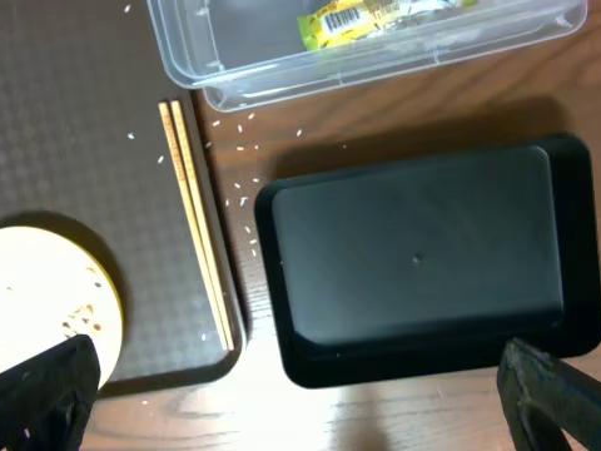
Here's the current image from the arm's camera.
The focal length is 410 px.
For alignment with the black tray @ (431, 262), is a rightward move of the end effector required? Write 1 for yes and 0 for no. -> 1
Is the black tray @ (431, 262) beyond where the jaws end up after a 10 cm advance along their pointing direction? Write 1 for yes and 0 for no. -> 1
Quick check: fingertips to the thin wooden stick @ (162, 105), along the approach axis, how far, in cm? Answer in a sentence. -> Moving straight along its axis, the tool tip reaches the level of the thin wooden stick @ (162, 105) after 31 cm.
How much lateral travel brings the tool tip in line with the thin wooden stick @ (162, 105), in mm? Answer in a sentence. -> To be in line with the thin wooden stick @ (162, 105), the fingertips should slide 121 mm to the left.
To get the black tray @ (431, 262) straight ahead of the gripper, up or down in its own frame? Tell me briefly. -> It's down.
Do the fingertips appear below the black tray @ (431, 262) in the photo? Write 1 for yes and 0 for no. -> 1.
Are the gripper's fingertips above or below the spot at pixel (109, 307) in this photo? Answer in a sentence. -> In the photo, the gripper's fingertips are below the spot at pixel (109, 307).
